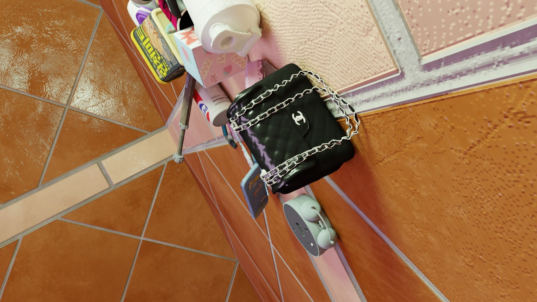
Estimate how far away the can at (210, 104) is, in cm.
92.3
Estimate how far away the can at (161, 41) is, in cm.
80.7
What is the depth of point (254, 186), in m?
0.86
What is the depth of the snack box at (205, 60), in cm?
68.3
